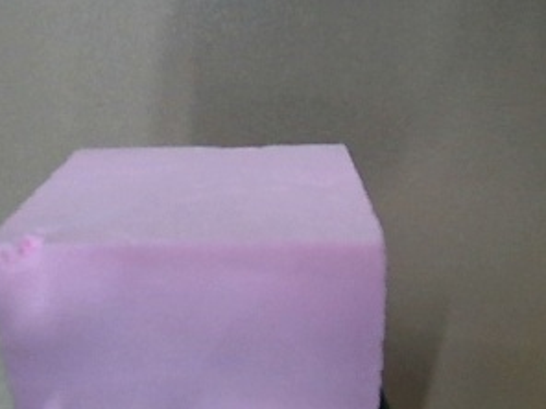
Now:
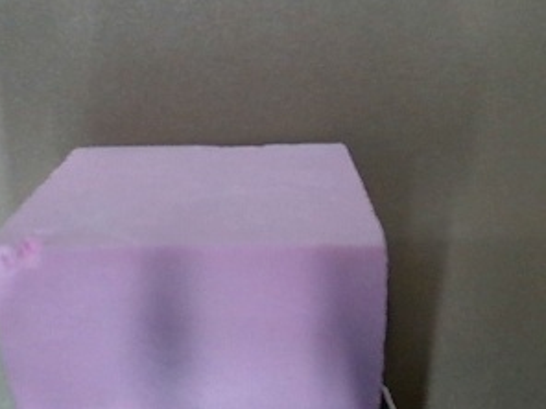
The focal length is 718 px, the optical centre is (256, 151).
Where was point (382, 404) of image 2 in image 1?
on the gripper
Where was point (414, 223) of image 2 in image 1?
[420, 320]
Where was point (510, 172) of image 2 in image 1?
[494, 294]
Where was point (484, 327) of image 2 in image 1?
out of view
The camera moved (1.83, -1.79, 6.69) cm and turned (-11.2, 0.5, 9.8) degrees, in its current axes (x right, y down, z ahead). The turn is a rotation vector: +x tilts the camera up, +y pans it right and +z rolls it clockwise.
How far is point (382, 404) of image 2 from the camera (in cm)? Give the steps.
Match in image 1: it moves with the camera, so can't triangulate
Depth by eye ≈ 13.6 cm
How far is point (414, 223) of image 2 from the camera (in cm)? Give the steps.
Match in image 1: (420, 320)
Lens distortion: small
Corrected for the turn = (420, 320) rotated by (11.2, -0.5, -9.8) degrees = (424, 148)
Parallax in y = 148 - 223 = -75 px
Pixels from centre = 148 - 151 = -3 px
Depth = (focal length × move down - pixels from centre × move ahead) / parallax = (718 × (-1.79) - (-3) × 6.69) / (-75) = (-1285.22 - (-20.07)) / (-75) = -1265.15 / (-75) = 16.9 cm
